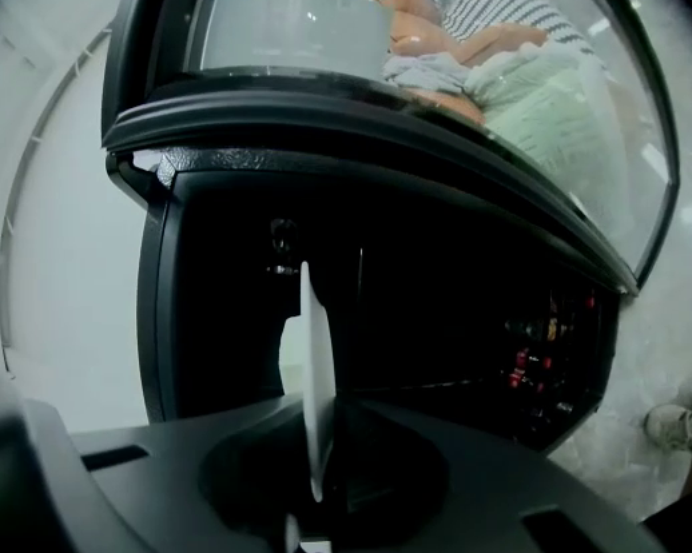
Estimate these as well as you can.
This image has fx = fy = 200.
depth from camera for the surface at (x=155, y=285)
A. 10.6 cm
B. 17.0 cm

A

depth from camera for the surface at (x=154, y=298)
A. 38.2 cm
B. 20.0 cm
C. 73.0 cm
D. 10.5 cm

D

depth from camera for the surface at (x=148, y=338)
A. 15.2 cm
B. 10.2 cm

B

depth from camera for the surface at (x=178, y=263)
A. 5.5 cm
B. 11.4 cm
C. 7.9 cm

B

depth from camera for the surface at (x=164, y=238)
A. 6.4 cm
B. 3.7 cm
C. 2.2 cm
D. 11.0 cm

D

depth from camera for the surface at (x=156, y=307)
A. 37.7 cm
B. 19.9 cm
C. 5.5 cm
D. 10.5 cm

D

